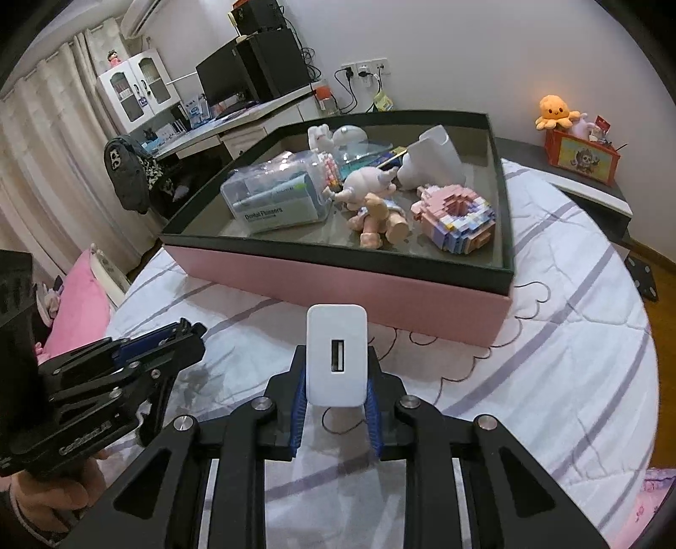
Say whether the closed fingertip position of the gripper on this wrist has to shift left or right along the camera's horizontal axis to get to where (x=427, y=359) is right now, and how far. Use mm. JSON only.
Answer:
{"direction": "right", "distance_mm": 50}

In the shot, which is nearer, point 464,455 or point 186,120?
point 464,455

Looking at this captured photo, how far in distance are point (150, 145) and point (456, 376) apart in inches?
99.56

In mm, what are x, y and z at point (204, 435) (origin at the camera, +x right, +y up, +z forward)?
(-41, -46, 66)

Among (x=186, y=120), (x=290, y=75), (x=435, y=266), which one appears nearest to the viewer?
(x=435, y=266)

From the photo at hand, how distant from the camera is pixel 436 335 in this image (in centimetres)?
13.6

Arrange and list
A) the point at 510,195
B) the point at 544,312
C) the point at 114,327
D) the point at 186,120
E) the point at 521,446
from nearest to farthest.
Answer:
the point at 521,446, the point at 544,312, the point at 510,195, the point at 114,327, the point at 186,120

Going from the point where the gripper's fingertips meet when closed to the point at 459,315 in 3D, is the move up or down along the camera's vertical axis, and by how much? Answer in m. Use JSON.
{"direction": "up", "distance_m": 0.024}

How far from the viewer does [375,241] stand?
6.90 inches

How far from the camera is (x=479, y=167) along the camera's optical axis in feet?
0.731

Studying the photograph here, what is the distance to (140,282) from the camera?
0.278 meters

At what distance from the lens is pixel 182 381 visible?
166mm

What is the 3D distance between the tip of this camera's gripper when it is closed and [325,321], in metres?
0.040

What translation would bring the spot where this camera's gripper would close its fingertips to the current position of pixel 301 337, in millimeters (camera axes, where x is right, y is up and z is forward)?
(-22, 6, 36)

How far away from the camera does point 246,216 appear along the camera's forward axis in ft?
0.743

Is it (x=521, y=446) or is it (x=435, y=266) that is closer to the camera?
(x=521, y=446)

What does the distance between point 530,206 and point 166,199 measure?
6.336ft

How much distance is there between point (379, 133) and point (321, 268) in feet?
0.762

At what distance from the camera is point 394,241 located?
170 mm

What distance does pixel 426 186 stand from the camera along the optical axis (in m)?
0.182

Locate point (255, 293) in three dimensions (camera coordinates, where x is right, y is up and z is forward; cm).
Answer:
(-6.1, -0.3, 20.1)

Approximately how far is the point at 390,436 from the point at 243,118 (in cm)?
119.5

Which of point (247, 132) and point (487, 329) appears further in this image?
point (247, 132)

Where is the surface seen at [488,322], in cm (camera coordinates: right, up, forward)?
(7.3, -1.5, 10.7)

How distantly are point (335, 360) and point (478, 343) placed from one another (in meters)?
0.083

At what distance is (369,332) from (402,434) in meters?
0.086

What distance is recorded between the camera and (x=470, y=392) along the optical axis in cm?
11.3
